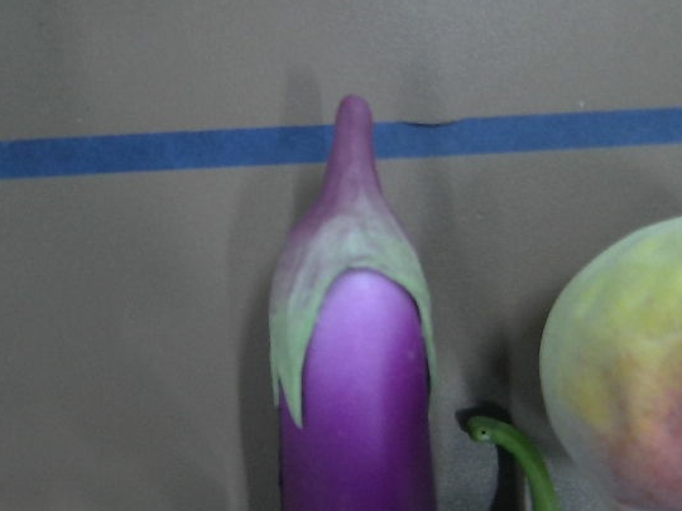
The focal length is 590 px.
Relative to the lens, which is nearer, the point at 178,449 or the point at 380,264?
the point at 380,264

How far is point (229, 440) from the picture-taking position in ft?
0.521

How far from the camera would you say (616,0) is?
0.533 feet

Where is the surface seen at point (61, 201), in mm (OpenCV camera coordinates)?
(-74, -14, 151)

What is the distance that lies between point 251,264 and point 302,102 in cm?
4.5

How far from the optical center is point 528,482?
158 mm

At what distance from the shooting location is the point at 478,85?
0.526 feet

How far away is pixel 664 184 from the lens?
166 mm

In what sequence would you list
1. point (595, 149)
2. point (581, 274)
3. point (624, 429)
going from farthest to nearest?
point (595, 149) > point (581, 274) > point (624, 429)

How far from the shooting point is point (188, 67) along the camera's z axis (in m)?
0.153

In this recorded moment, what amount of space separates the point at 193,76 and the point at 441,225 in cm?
7.7

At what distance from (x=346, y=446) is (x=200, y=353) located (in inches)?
2.26

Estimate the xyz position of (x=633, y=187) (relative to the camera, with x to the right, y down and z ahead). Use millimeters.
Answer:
(81, -19, 166)

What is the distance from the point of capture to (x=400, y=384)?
0.391ft

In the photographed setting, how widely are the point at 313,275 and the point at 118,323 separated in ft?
0.212

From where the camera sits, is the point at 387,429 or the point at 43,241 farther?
the point at 43,241

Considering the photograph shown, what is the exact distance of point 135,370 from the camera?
0.510 feet

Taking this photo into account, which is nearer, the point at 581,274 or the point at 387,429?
the point at 387,429

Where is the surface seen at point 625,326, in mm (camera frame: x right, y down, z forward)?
(55, 14, 115)

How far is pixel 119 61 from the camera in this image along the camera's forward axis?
151mm

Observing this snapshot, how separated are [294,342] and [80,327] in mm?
68

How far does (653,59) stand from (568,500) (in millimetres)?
125

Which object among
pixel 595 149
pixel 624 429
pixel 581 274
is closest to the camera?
pixel 624 429
